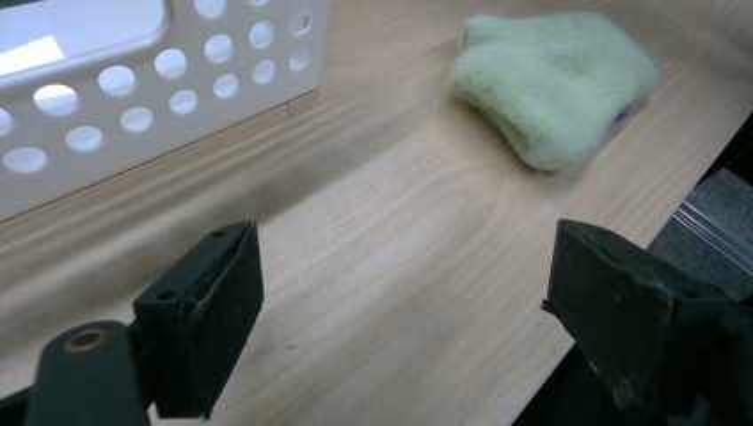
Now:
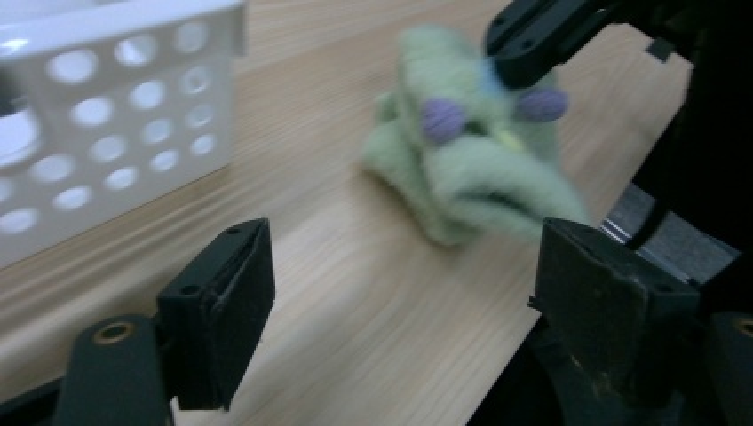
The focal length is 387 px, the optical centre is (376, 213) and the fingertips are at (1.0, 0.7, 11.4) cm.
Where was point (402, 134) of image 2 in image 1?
[492, 59]
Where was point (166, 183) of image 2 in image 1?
[263, 98]
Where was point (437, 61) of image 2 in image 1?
out of view
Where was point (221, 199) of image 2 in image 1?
[312, 121]
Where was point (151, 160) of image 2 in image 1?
[253, 70]
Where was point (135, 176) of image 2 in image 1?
[238, 86]
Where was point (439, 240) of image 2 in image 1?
[535, 166]
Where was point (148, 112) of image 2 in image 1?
[256, 11]
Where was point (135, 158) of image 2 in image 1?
[240, 65]
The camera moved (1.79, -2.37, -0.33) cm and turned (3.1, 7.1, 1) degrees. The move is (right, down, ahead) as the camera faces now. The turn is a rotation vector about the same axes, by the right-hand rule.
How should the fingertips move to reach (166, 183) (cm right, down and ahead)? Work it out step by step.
Match in image 1: (263, 98)
Lens distortion: small
Without the rotation = (263, 98) rotated by (-3.1, -7.1, -1) degrees = (209, 118)
Parallax in y = 118 − 183 = -65 px
Pixels from centre = 118 − 213 = -95 px
Depth = (focal length × move down − pixels from centre × move ahead) ÷ parallax = (387 × (-2.37) − (-95) × (-0.33)) ÷ (-65) = (-917.19 − 31.35) ÷ (-65) = -948.54 ÷ (-65) = 14.6 cm
Right of the camera = (x − centre x) × depth ÷ focal length = (166 − 376) × 14.6 ÷ 387 = -7.9 cm
Down from the camera = (y − centre y) × depth ÷ focal length = (183 − 213) × 14.6 ÷ 387 = -1.1 cm
From the fingertips = (right, down, depth) − fingertips = (-7.9, -1.1, 14.6) − (1.0, 0.7, 11.4) = (-8.9, -1.8, 3.2) cm
Between the fingers? no
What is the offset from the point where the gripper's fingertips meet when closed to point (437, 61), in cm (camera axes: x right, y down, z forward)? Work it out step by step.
Match in image 1: out of view, so can't triangulate
Estimated depth ≈ 14.6 cm
Right of the camera = (x − centre x) × depth ÷ focal length = (437 − 376) × 14.6 ÷ 387 = 2.3 cm
Down from the camera = (y − centre y) × depth ÷ focal length = (61 − 213) × 14.6 ÷ 387 = -5.7 cm
From the fingertips = (right, down, depth) − fingertips = (2.3, -5.7, 14.6) − (1.0, 0.7, 11.4) = (1.3, -6.4, 3.2) cm
Between the fingers? no
